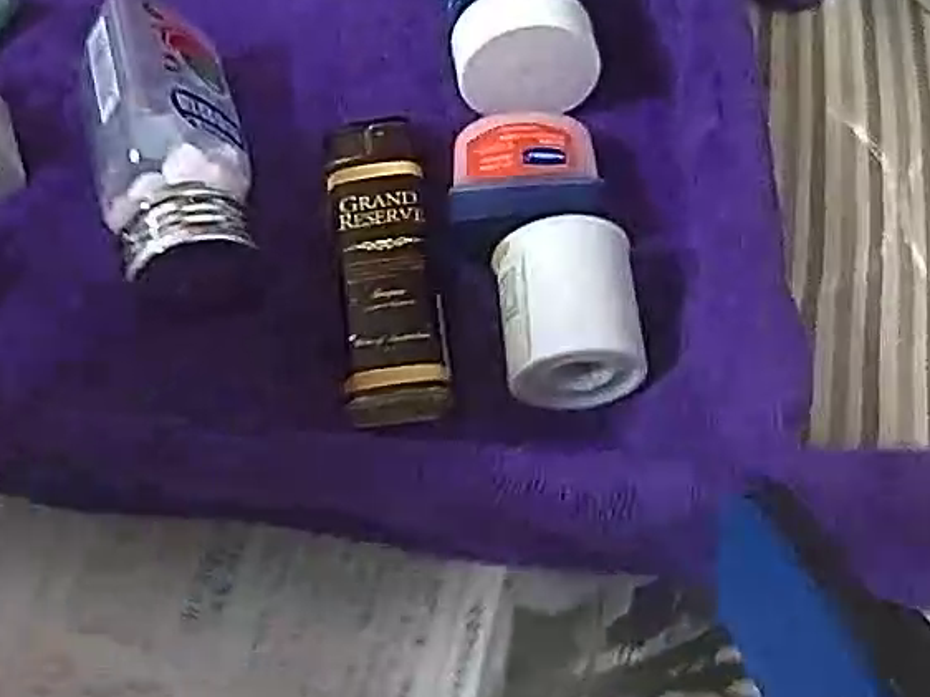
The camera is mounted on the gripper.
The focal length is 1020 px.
If the dark Grand Reserve bottle at (393, 275)'s image x-coordinate (increasing rightward) were mistakenly reported using the white jar's, would the value be too large or too small?
a) too small
b) too large
Answer: b)
If the image is given a quarter turn counterclockwise, would the white jar end up below or above the dark Grand Reserve bottle at (393, 275)?
a) above
b) below
Answer: a)
